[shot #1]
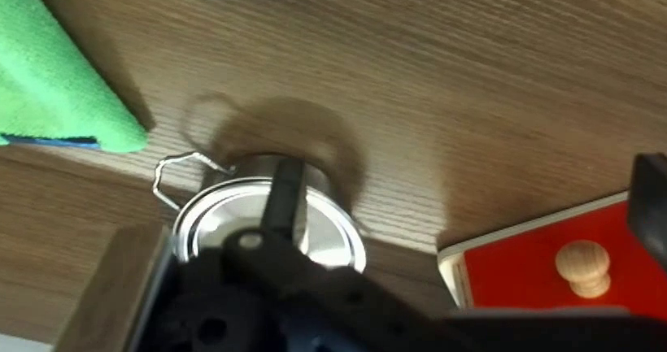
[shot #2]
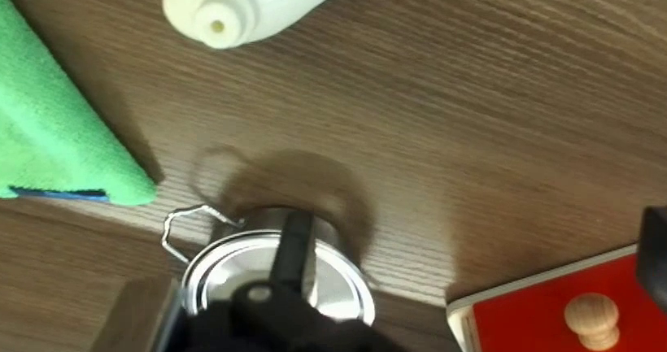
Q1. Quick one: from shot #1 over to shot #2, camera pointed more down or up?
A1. up

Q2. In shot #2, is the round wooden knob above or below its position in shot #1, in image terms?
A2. below

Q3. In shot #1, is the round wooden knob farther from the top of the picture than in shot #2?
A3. no

